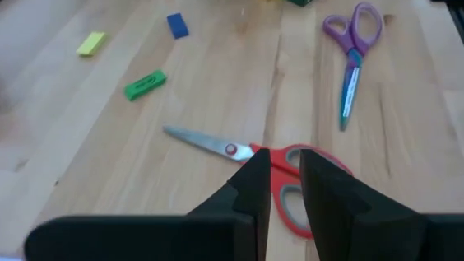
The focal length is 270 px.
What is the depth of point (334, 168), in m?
0.086
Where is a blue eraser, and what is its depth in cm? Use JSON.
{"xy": [176, 23], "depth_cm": 37.9}
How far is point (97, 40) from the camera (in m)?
0.366
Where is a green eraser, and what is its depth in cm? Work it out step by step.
Pixel: (150, 81)
Endpoints: (125, 95), (163, 74)
Span in pixels = √((163 − 125)² + (95 − 74)²) = 43 px
Real span ≈ 4.9 cm
Depth = focal length × real span / span in pixels = 270 × 4.9 / 43 = 30.8 cm
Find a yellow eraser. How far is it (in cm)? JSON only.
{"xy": [92, 43], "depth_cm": 36.2}
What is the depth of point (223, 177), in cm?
24.5
